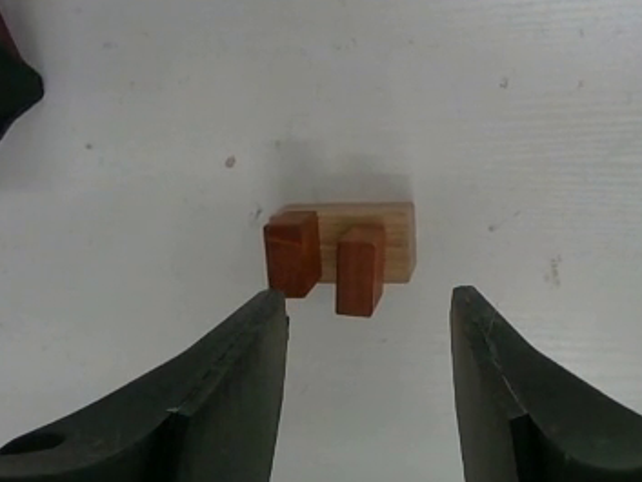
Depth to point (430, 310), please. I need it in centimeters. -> It's 33.3 centimeters away.
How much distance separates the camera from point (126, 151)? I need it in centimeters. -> It's about 34.9 centimeters away.
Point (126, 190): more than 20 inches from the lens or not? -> No
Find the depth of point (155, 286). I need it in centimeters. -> Estimated at 36.2 centimeters.
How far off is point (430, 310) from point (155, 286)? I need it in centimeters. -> It's about 13.5 centimeters.
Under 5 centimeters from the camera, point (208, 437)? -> No
